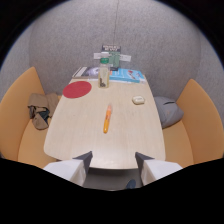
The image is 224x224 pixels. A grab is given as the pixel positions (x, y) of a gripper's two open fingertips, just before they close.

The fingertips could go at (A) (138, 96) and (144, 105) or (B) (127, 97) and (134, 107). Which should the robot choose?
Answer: A

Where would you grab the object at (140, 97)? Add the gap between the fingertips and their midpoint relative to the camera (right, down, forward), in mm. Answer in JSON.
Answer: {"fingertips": [[130, 97], [146, 103]], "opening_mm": 82, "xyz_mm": [130, -60, 416]}

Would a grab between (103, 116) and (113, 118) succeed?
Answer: Yes

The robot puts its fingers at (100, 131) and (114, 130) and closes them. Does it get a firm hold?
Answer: No

